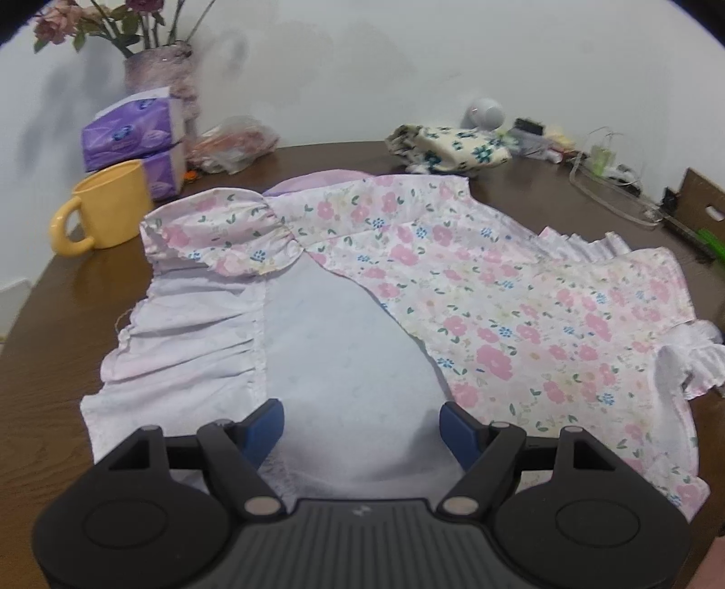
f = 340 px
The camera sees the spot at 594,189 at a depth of 0.58 meters.
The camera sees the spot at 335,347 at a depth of 0.19 meters.
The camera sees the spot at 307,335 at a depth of 0.19 meters.
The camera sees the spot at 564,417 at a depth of 0.15 meters.
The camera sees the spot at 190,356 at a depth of 0.17 meters.
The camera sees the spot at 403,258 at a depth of 0.25 meters.
